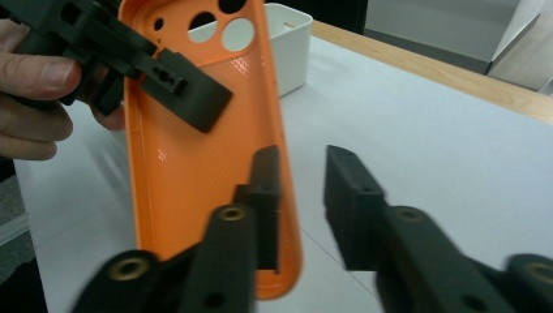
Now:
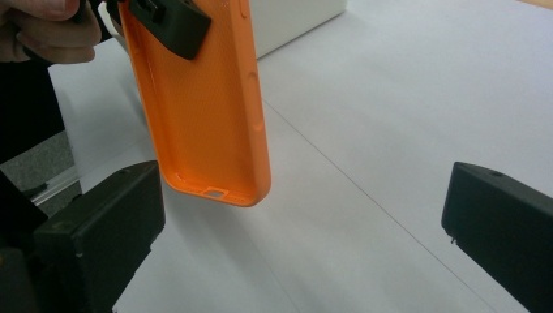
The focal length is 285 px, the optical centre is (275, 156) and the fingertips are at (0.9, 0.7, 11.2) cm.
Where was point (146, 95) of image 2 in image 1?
[137, 173]
